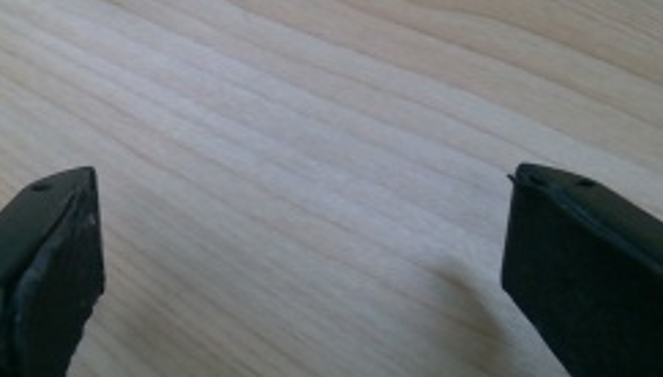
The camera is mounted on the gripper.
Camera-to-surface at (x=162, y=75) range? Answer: approximately 5.1 inches
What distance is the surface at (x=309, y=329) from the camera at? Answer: approximately 4.4 inches
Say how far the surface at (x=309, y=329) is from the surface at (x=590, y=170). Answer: approximately 2.7 inches
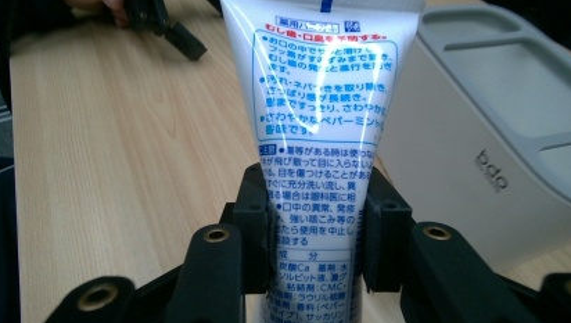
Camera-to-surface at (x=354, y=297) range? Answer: approximately 3.2 inches
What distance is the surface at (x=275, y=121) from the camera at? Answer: approximately 3.0 inches
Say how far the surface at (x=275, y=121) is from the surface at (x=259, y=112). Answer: approximately 0.2 inches
